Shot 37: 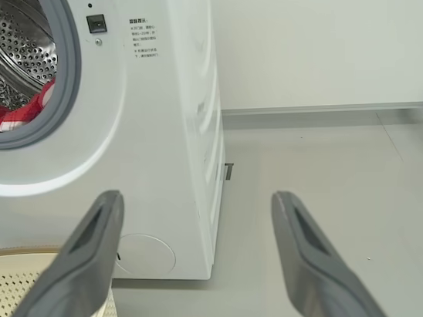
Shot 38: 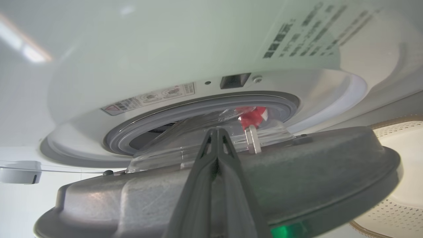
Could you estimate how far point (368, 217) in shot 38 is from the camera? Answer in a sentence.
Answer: By my estimate, point (368, 217) in shot 38 is 15.8 in from the camera.
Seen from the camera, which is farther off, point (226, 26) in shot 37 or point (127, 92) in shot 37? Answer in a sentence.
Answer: Of point (226, 26) in shot 37 and point (127, 92) in shot 37, the one farther from the camera is point (226, 26) in shot 37.
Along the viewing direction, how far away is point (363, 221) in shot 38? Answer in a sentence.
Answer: Relative to the camera, point (363, 221) in shot 38 sits at a depth of 15.8 in.
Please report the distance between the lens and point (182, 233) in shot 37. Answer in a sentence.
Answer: The distance from the camera to point (182, 233) in shot 37 is 22.6 in.
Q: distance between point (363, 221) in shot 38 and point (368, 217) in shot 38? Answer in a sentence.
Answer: The 3D distance between point (363, 221) in shot 38 and point (368, 217) in shot 38 comes to 0.6 in.
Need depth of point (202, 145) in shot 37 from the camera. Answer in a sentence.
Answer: Measured from the camera, point (202, 145) in shot 37 is 23.4 in away.
